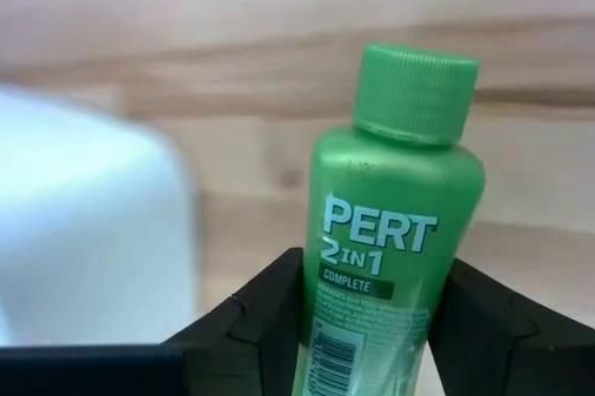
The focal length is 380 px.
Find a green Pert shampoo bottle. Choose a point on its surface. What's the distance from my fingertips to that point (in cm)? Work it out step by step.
Where the fingertips would meet: pixel (368, 268), depth ≈ 10.9 cm
Green Pert shampoo bottle: pixel (396, 186), depth ≈ 6.9 cm
Forward = object depth - fingertip depth = 6.9 - 10.9 = -4.0 cm
Right of the fingertips ≈ 0.1 cm
Down from the fingertips ≈ -2.1 cm
Straight-line distance = √(forward² + right² + down²) = √((-4.0)² + 0.1² + (-2.1)²) = 4.5 cm
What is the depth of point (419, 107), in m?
0.069
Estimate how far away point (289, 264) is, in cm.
9.1
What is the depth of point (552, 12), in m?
0.094
